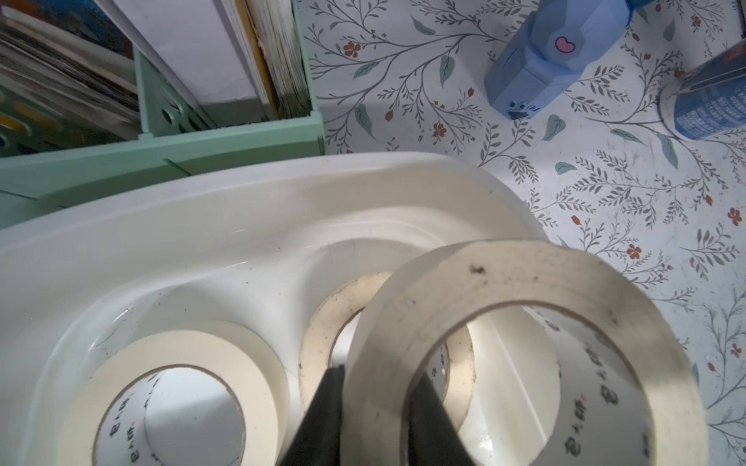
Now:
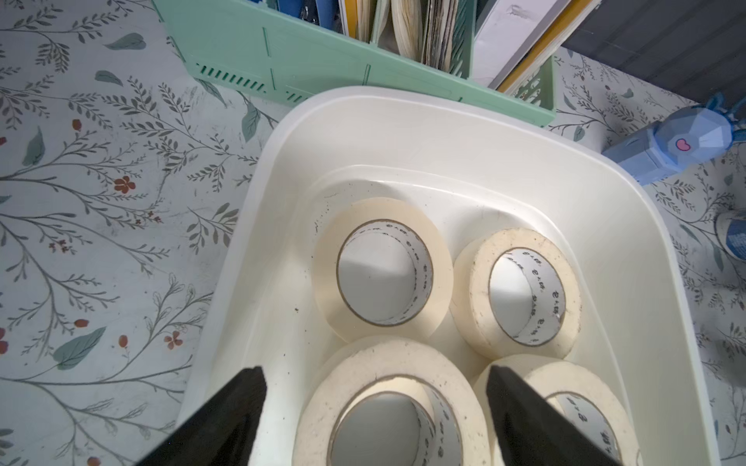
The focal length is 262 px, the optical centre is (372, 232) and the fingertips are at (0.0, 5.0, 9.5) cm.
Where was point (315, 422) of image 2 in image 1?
out of view
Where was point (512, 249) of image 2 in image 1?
[353, 316]
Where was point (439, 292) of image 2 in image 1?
[257, 433]
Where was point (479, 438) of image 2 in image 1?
out of view
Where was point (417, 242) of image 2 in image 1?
[213, 376]
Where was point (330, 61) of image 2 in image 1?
out of view
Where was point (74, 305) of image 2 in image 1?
out of view
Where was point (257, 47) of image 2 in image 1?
out of view
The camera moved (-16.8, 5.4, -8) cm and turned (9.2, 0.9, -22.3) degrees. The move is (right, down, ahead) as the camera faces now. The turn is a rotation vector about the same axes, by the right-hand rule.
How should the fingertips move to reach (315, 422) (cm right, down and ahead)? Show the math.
In image 1: out of view, so can't triangulate
Depth ≈ 14.4 cm
Right of the camera ≈ -3.1 cm
Down from the camera ≈ 9.8 cm
From the fingertips = (right, down, depth) − fingertips = (-3.1, 9.8, 14.4) − (0.0, 5.0, 9.5) = (-3.1, 4.8, 4.9) cm
If I closed now, would that point be between the fingertips? no
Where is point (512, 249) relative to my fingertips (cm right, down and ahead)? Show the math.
In image 1: (353, 316)
Lens distortion: small
With the camera's turn undone = (353, 316) rotated by (-9.2, -0.9, 22.3) degrees = (307, 349)
Disparity in x = 307 − 512 = -205 px
Pixels from centre = 307 − 372 = -65 px
Depth = (focal length × move right − pixels from centre × move ahead) / disparity = (262 × (-16.8) − (-65) × (-8)) / (-205) = (-4401.6 − 520) / (-205) = -4921.6 / (-205) = 24.0 cm
Right of the camera = (x − centre x) × depth / focal length = (512 − 372) × 24.0 / 262 = 12.8 cm
Down from the camera = (y − centre y) × depth / focal length = (249 − 232) × 24.0 / 262 = 1.6 cm
From the fingertips = (right, down, depth) − fingertips = (12.8, 1.6, 24.0) − (0.0, 5.0, 9.5) = (12.8, -3.4, 14.5) cm
If I closed now, would that point be between the fingertips? no
